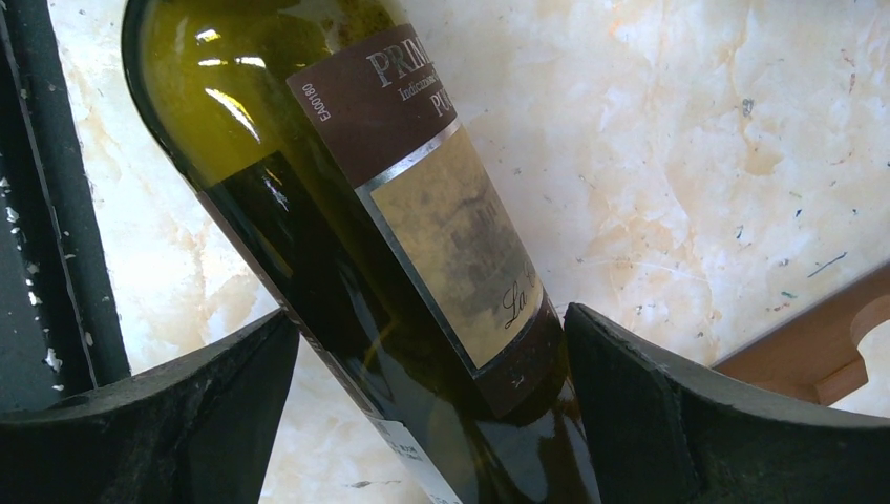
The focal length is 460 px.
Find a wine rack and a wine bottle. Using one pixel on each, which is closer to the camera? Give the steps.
Wine rack: pixel (820, 358), depth ≈ 21.1 cm
Wine bottle: pixel (420, 242), depth ≈ 11.0 cm
Depths: 11.0 < 21.1
Closer to the camera: wine bottle
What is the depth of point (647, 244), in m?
0.208
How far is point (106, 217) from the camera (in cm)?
15.8
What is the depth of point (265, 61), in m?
0.094
